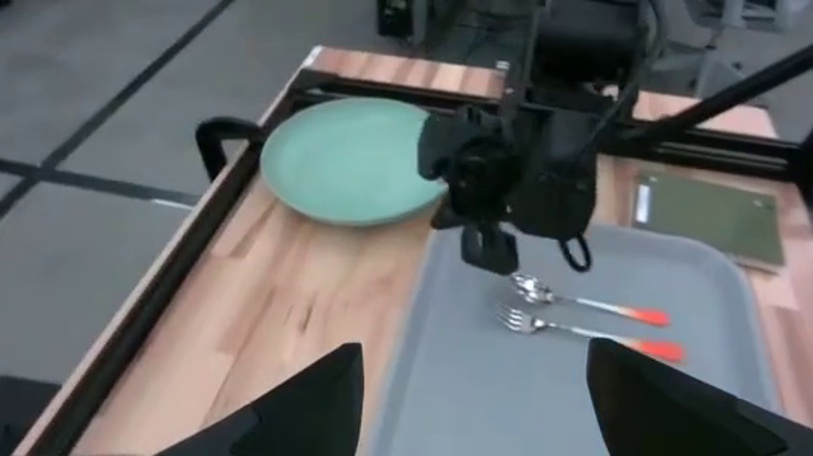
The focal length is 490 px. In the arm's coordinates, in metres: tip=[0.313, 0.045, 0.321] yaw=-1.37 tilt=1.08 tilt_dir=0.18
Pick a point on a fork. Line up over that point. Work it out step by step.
Fork: pixel (520, 322)
Where the gripper would land: below the image
Gap right in the image: about 0.099 m
Gap up in the image: about 0.248 m
Image right, in the arm's axes = (cos(yaw), sin(yaw)) = (cos(-1.37), sin(-1.37)) = (0.199, -0.980)
Image up, in the arm's axes = (-sin(yaw), cos(yaw)) = (0.980, 0.199)
Move = gap right * image right + gap up * image up = 0.099 * (0.199, -0.980) + 0.248 * (0.980, 0.199) = (0.263, -0.048) m
Target = tip + move = (0.313, 0.045) + (0.263, -0.048) = (0.576, -0.003) m
Distance to move = sqrt(0.263^2 + (-0.048)^2) = 0.267 m
Lined up to begin with (within 0.02 m)? 0.267 >= 0.02, so no
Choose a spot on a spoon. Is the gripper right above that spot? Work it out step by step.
Spoon: pixel (534, 289)
Where the gripper would land: below the image
Gap right in the image: about 0.117 m
Gap up in the image: about 0.288 m
Image right, in the arm's axes = (cos(yaw), sin(yaw)) = (cos(-1.37), sin(-1.37)) = (0.199, -0.980)
Image up, in the arm's axes = (-sin(yaw), cos(yaw)) = (0.980, 0.199)
Move = gap right * image right + gap up * image up = 0.117 * (0.199, -0.980) + 0.288 * (0.980, 0.199) = (0.306, -0.057) m
Target = tip + move = (0.313, 0.045) + (0.306, -0.057) = (0.619, -0.012) m
Distance to move = sqrt(0.306^2 + (-0.057)^2) = 0.311 m
Lined up (within 0.02 m)? 0.311 >= 0.02, so no
